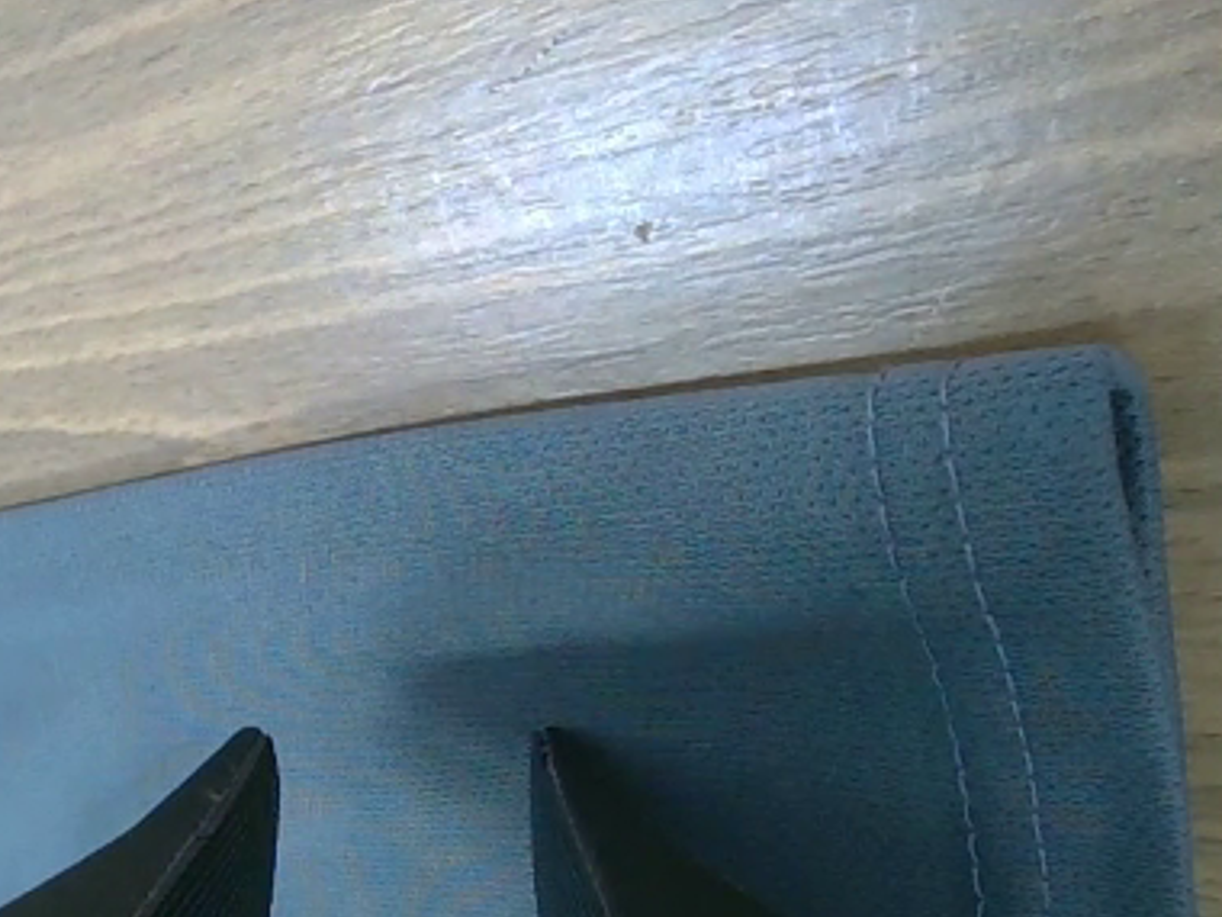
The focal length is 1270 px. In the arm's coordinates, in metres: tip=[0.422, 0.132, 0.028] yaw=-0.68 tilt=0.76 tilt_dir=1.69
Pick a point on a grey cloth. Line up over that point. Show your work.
Grey cloth: at (850, 612)
Going straight down, the gripper lands at: (457, 714)
Offset right in the image ≈ 0.047 m
Offset up in the image ≈ 0.026 m
Image right, in the arm's axes = (cos(yaw), sin(yaw)) = (cos(-0.68), sin(-0.68)) = (0.778, -0.629)
Image up, in the arm's axes = (-sin(yaw), cos(yaw)) = (0.629, 0.778)
Move = offset right × image right + offset up × image up = 0.047 × (0.778, -0.629) + 0.026 × (0.629, 0.778) = (0.053, -0.009) m
Target = tip + move = (0.422, 0.132) + (0.053, -0.009) = (0.475, 0.123) m
Distance to move = √(0.053² + (-0.009)²) = 0.054 m
Lined up to begin with (within 0.02 m)? 0.054 ≥ 0.02, so no
